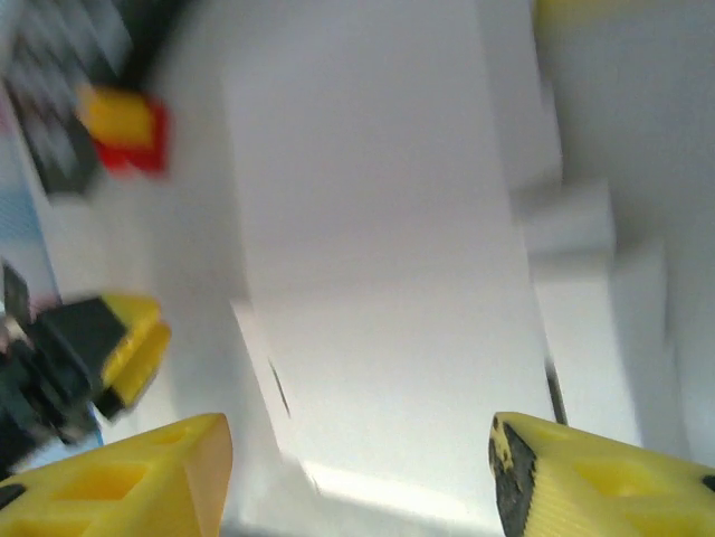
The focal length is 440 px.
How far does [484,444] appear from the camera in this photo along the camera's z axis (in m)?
0.259

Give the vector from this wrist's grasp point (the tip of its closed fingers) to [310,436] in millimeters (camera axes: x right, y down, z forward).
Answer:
(-36, 100, 262)

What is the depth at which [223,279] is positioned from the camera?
0.390 m

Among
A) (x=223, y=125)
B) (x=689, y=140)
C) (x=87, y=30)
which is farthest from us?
(x=87, y=30)

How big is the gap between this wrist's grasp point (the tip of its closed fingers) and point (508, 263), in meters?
0.165

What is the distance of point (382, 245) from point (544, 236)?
0.098m

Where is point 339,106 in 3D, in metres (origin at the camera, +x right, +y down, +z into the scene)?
(-0.009, -0.105, 0.282)

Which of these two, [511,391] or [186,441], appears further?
[511,391]

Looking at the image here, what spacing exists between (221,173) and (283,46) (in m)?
0.116

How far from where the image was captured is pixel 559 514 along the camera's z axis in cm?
6.4

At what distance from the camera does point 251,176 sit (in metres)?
0.344

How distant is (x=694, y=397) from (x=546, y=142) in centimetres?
13.2

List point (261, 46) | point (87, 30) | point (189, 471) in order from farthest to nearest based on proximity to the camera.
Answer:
point (87, 30), point (261, 46), point (189, 471)

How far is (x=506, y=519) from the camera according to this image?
0.085 m

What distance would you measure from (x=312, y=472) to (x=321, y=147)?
0.258 m

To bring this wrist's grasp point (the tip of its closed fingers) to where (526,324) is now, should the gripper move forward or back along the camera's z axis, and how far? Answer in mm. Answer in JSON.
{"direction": "forward", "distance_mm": 138}

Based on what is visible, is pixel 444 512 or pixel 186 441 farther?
pixel 444 512

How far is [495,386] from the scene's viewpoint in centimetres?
24.8

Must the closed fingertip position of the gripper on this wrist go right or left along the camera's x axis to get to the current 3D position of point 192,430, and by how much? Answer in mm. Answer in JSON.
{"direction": "left", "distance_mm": 31}

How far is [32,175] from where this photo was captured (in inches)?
25.16

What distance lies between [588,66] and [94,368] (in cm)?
31.0

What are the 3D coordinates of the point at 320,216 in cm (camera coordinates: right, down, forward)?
(-2.3, -3.7, 30.7)

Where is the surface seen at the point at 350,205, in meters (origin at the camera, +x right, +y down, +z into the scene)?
(-0.001, -0.043, 0.289)

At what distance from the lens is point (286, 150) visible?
31.6 cm

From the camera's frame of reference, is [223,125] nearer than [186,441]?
No

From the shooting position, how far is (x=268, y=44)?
31.0cm

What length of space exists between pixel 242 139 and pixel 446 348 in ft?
0.724
